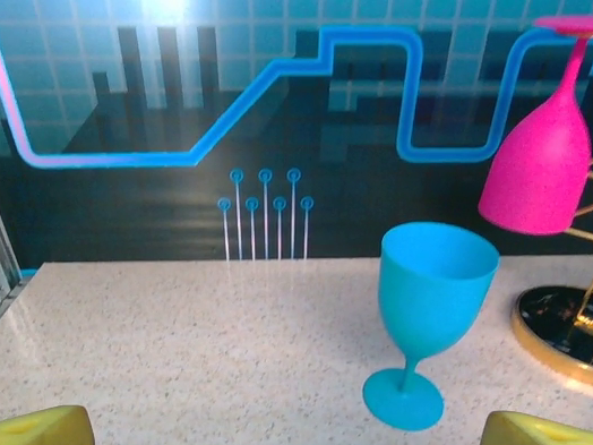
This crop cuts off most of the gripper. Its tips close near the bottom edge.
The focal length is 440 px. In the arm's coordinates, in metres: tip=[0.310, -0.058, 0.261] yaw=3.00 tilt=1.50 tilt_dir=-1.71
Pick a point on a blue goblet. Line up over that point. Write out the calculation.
Blue goblet: at (431, 297)
Going straight down, the gripper lands: below the picture
Gap right in the picture ≈ 0.101 m
Gap up in the picture ≈ 0.190 m
Picture right, in the arm's axes = (cos(yaw), sin(yaw)) = (cos(3.00), sin(3.00)) = (-0.990, 0.141)
Picture up, in the arm's axes = (-sin(yaw), cos(yaw)) = (-0.141, -0.990)
Move = gap right * picture right + gap up * picture up = 0.101 * (-0.990, 0.141) + 0.190 * (-0.141, -0.990) = (-0.127, -0.174) m
Target = tip + move = (0.310, -0.058) + (-0.127, -0.174) = (0.183, -0.232) m
Length of the move = sqrt((-0.127)^2 + (-0.174)^2) = 0.215 m
Lined up before moving (within 0.02 m)? 0.215 >= 0.02, so no
